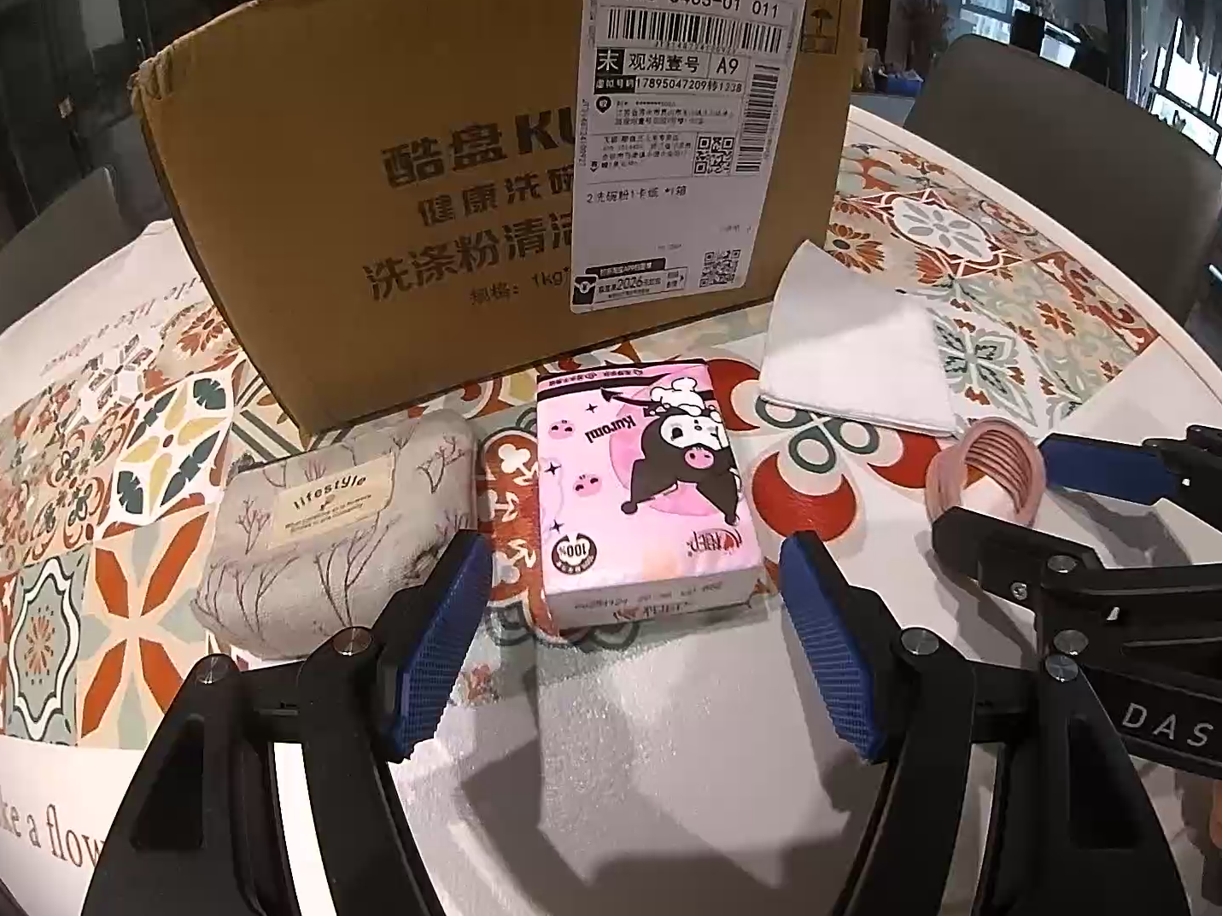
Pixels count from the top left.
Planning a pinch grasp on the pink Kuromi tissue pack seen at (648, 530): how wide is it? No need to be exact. 5 cm
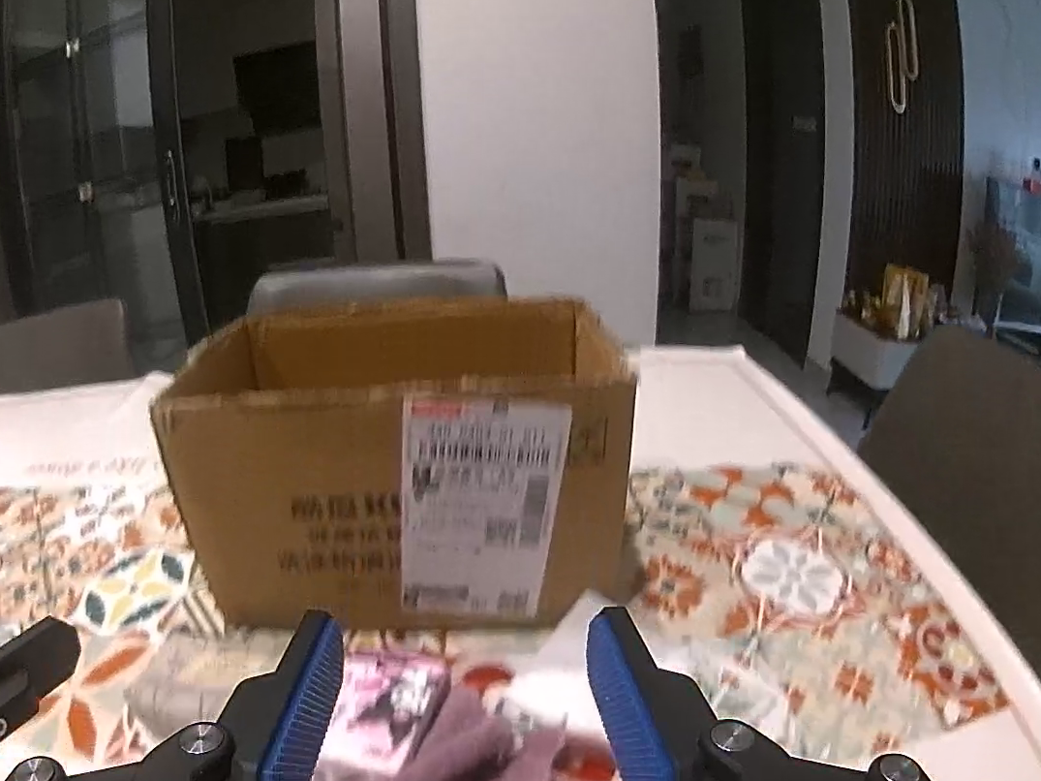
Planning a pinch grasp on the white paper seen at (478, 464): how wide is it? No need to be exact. 7 cm
